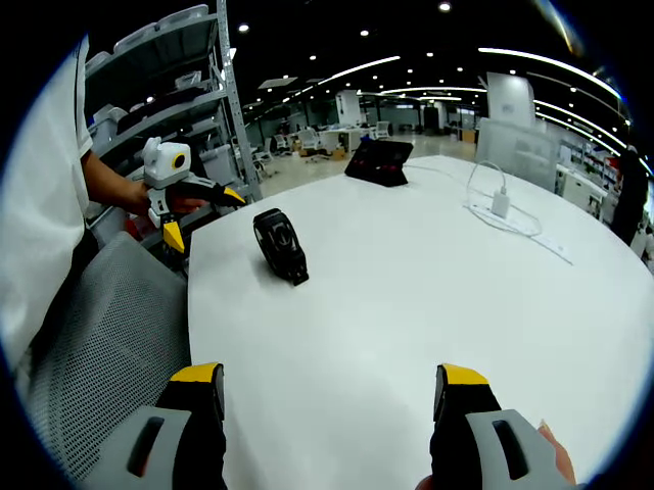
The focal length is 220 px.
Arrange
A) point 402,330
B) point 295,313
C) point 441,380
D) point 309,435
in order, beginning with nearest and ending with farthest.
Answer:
point 441,380
point 309,435
point 402,330
point 295,313

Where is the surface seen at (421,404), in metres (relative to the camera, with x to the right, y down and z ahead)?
(0.077, 0.123, 0.141)

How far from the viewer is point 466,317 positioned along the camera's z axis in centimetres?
20.0

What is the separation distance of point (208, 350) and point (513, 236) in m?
0.514

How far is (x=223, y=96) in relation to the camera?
2.300ft

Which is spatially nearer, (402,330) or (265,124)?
(402,330)

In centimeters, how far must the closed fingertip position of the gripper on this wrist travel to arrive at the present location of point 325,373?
7.2

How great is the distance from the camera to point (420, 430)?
123mm

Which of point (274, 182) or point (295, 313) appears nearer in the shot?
point (295, 313)

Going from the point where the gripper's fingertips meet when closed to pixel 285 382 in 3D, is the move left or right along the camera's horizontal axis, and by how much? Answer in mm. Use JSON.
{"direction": "left", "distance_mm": 46}

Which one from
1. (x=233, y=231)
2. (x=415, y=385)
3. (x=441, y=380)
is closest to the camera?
(x=441, y=380)

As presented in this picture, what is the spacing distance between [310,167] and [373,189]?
349.0cm

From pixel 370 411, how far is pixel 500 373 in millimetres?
132

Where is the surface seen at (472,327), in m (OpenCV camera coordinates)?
(0.153, 0.073, 0.189)

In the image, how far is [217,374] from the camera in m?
0.090

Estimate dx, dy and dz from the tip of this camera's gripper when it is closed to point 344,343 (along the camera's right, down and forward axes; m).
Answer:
(0.011, 0.023, 0.080)

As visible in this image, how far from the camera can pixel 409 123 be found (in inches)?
192.50

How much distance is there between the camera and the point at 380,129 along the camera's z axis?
4.249m

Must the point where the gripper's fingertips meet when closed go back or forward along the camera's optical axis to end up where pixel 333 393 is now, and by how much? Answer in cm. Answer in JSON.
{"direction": "forward", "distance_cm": 3.9}

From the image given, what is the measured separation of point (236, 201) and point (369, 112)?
6152 mm

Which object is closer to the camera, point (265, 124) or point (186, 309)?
point (186, 309)

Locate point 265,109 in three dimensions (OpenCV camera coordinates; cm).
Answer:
(-181.2, -416.5, 478.4)

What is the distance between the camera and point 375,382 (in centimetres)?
16.7

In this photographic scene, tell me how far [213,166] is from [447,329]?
1340mm

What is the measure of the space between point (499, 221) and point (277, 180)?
345.9 cm

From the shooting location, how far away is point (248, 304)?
0.867ft

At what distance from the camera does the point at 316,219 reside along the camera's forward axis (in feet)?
1.388
